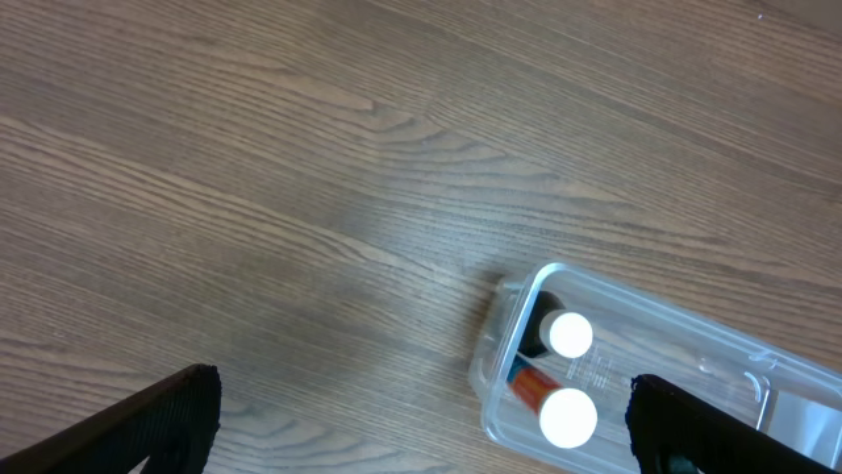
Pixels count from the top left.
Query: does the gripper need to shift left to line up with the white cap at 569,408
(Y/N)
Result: N
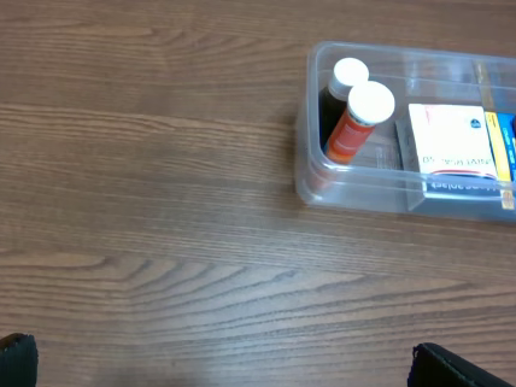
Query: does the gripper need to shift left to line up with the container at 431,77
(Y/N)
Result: N
